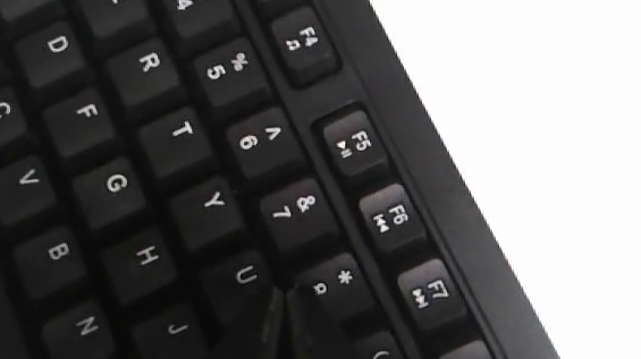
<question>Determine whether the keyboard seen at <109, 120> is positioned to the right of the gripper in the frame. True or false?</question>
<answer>False.</answer>
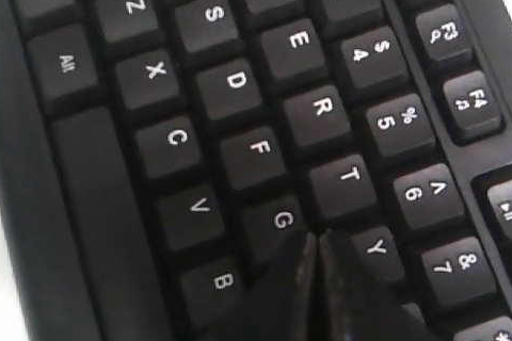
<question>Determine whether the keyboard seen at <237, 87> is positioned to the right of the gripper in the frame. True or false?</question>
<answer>False.</answer>
